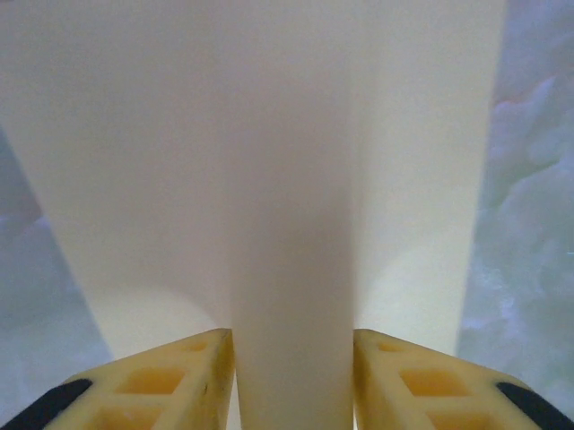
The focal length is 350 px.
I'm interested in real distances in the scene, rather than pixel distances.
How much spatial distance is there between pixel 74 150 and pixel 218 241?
5.0cm

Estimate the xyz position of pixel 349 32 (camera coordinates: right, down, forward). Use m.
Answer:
(0.016, -0.047, 0.091)

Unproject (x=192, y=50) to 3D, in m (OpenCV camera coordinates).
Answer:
(-0.023, -0.041, 0.086)

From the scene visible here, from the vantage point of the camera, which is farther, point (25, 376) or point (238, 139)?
point (25, 376)

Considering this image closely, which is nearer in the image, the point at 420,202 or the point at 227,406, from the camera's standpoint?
the point at 227,406

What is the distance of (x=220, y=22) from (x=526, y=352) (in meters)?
0.165

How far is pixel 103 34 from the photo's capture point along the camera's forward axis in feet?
0.312

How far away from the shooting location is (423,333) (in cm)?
13.4

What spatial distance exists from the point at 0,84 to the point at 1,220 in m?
0.039

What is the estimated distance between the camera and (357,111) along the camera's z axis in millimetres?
96

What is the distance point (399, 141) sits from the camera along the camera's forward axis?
11.3 centimetres

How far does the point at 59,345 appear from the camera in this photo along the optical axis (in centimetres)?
11.7

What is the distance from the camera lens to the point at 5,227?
105mm

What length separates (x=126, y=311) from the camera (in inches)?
4.61

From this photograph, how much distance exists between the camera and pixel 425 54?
107 millimetres

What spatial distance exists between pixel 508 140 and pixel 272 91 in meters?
0.084

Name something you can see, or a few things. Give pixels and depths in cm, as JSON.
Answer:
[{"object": "sheet", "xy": [287, 179], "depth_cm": 9.1}]
